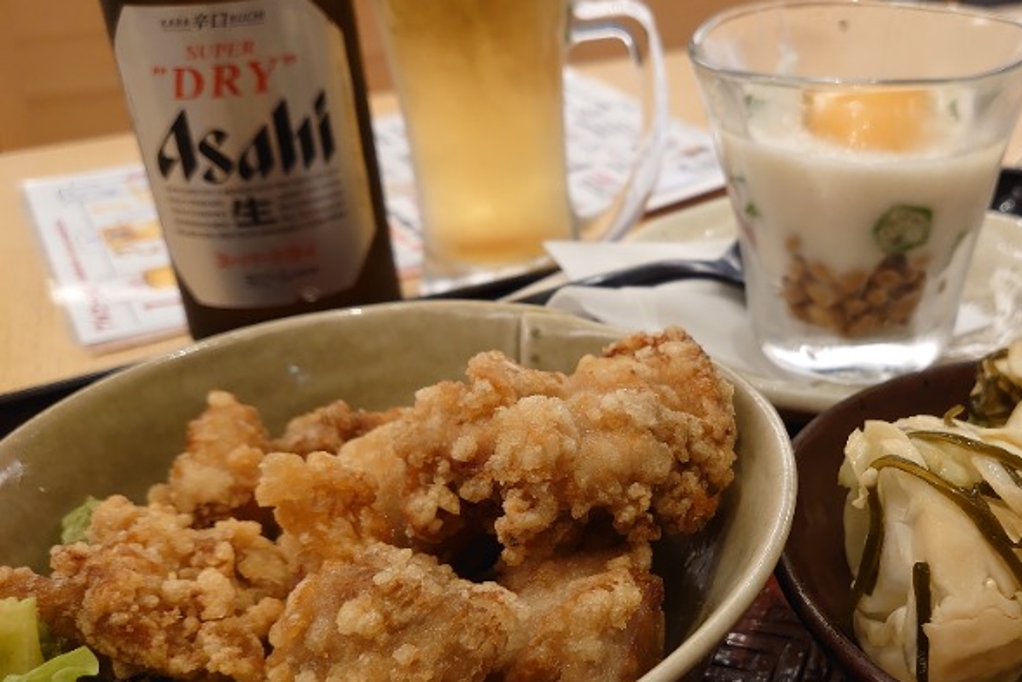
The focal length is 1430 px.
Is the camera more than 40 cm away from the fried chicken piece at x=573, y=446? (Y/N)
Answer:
N
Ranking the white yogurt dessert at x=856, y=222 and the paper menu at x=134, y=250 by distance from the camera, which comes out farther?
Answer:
the paper menu
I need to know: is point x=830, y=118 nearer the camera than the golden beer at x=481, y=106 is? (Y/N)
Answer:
Y
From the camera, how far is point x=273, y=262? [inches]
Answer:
15.7 in
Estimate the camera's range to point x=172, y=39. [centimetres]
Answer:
36.5 cm
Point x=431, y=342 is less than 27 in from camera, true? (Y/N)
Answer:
Y
